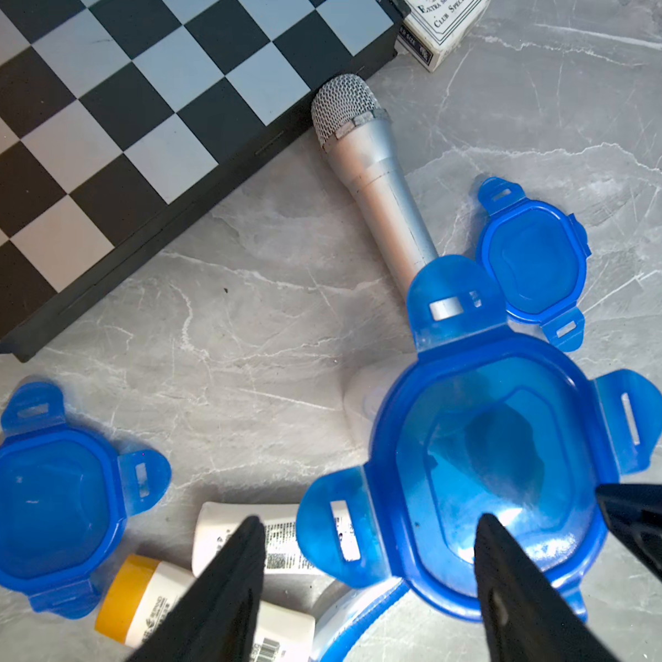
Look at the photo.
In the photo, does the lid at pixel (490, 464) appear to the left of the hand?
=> nope
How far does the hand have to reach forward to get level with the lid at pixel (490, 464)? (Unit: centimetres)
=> around 2.3cm
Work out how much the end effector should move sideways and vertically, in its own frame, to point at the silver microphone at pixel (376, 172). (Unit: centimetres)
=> right by 0.3cm, up by 6.3cm
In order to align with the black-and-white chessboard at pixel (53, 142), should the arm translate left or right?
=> left
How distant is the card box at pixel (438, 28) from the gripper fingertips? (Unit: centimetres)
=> around 30.8cm
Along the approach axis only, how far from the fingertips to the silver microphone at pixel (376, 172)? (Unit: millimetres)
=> around 185mm
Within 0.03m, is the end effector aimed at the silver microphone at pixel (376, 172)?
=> nope
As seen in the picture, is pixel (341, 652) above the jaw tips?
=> nope
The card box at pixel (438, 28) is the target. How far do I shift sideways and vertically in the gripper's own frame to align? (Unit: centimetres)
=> right by 4.8cm, up by 14.6cm
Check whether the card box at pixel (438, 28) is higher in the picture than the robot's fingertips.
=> yep
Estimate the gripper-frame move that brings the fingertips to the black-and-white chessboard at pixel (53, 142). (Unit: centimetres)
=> left by 17.2cm, up by 8.0cm, forward by 15.8cm
